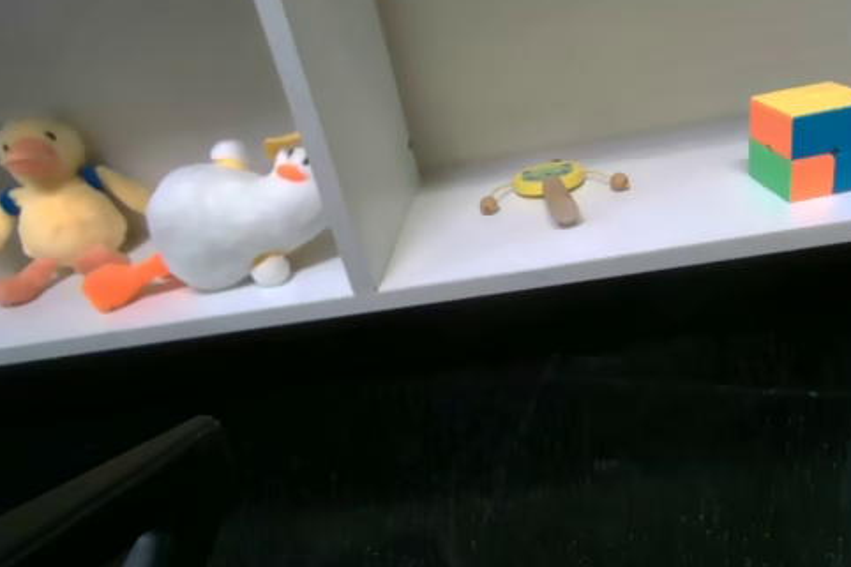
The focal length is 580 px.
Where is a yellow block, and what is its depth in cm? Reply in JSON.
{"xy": [820, 98], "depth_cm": 32.5}
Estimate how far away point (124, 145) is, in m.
0.45
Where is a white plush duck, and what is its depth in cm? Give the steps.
Position in the image: (232, 216)
Endpoints: (191, 166), (209, 290)
Size in the image = √((209 − 191)² + (290 − 166)²) = 125 px
Real size ≈ 7.5 cm
Depth = focal length × real size / size in the image = 580 × 7.5 / 125 = 34.8 cm
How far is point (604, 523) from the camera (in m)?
0.27
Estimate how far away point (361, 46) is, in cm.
36.4
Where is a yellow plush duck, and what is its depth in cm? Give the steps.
Position in the image: (62, 209)
Endpoints: (43, 291), (79, 136)
Size in the image = √((79 − 43)² + (291 − 136)²) = 159 px
Real size ≈ 11.6 cm
Depth = focal length × real size / size in the image = 580 × 11.6 / 159 = 42.3 cm
